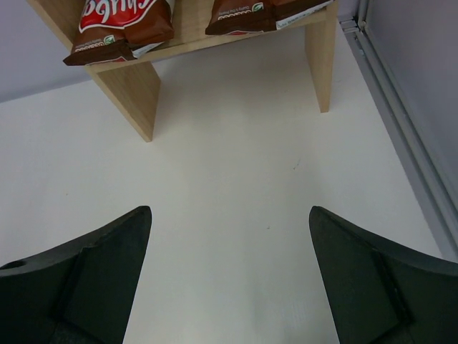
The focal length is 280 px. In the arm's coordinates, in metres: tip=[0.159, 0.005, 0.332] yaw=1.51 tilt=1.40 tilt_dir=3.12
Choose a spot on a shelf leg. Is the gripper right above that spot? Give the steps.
Shelf leg: pixel (320, 34)
Spot straight below the gripper: (281, 292)
Gap right in the image ≈ 0.113 m
Gap up in the image ≈ 0.368 m
Image right, in the arm's axes = (cos(yaw), sin(yaw)) = (cos(1.51), sin(1.51)) = (0.061, 0.998)
Image up, in the arm's axes = (-sin(yaw), cos(yaw)) = (-0.998, 0.061)
Move = gap right × image right + gap up × image up = 0.113 × (0.061, 0.998) + 0.368 × (-0.998, 0.061) = (-0.360, 0.135) m
New position = tip + move = (0.159, 0.005) + (-0.360, 0.135) = (-0.201, 0.140) m
Length of the move = √((-0.360)² + 0.135²) = 0.384 m
Lined up (within 0.02 m)? 0.384 ≥ 0.02, so no
